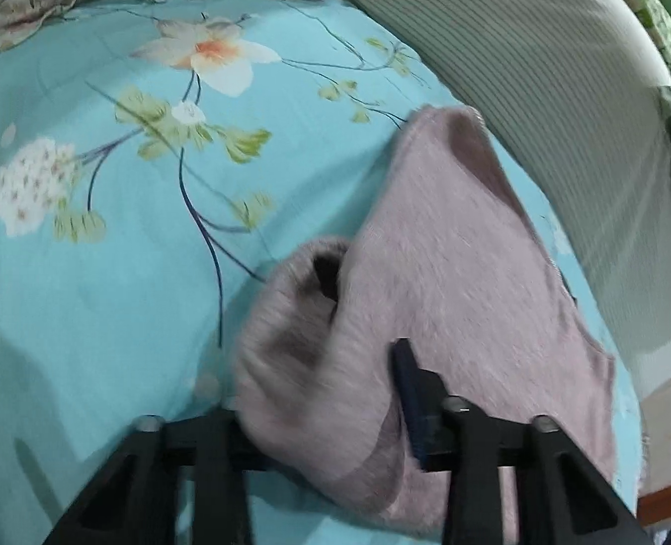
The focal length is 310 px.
Question: For this image, determine the depth of pixel (359, 309).
[1] 29.2 cm
[2] 47.7 cm
[3] 17.9 cm
[4] 11.0 cm
Answer: [4]

Question: Pixel (366, 357) from pixel (449, 428), distance?
[1] 15.4 cm
[2] 31.4 cm
[3] 7.5 cm
[4] 3.7 cm
Answer: [4]

Question: what is distance of pixel (169, 243) to the camera
[1] 21.8 cm
[2] 6.7 cm
[3] 14.7 cm
[4] 10.0 cm
Answer: [4]

Question: How far into the scene is pixel (366, 357), counting from the camera?
[1] 9.9 cm
[2] 7.0 cm
[3] 13.9 cm
Answer: [1]

Question: Depth of pixel (449, 428) from the viewer?
[1] 3.6 cm
[2] 14.1 cm
[3] 1.8 cm
[4] 7.1 cm
Answer: [4]

Question: How far does pixel (501, 258) lie from the point of view of this shot?
[1] 9.4 cm
[2] 25.9 cm
[3] 18.5 cm
[4] 13.2 cm
Answer: [3]

Question: Is pixel (243, 236) farther from the camera than pixel (374, 480)?
[1] No
[2] Yes
Answer: [2]

